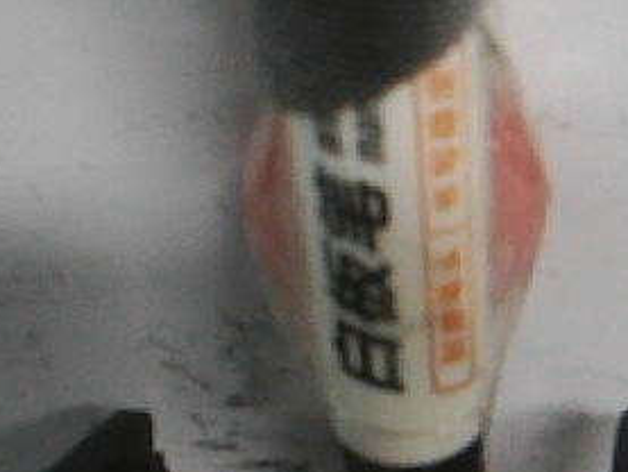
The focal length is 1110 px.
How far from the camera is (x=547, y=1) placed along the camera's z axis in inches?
4.05

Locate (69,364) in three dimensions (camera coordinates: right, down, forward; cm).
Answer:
(-2.7, 1.4, 12.8)

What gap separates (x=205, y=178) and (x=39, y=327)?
2.7 cm

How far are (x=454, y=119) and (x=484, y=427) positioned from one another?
0.033m

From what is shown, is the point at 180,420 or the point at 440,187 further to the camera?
the point at 180,420

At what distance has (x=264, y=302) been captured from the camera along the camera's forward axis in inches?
4.82

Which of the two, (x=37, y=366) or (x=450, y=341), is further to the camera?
(x=37, y=366)

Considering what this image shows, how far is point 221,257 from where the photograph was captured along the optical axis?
119mm

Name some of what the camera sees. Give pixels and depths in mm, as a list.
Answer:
- marker (400, 314): 91 mm

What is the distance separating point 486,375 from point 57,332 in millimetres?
51

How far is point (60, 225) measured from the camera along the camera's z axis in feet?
0.387

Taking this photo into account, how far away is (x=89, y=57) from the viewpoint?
0.108 m

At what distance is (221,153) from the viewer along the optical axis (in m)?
0.113

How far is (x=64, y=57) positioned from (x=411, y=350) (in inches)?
1.72

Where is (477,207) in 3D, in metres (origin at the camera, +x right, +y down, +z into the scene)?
(0.013, -0.002, 0.089)

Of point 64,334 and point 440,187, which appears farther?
point 64,334

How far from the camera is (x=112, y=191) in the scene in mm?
116

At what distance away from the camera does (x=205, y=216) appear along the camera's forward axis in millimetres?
117
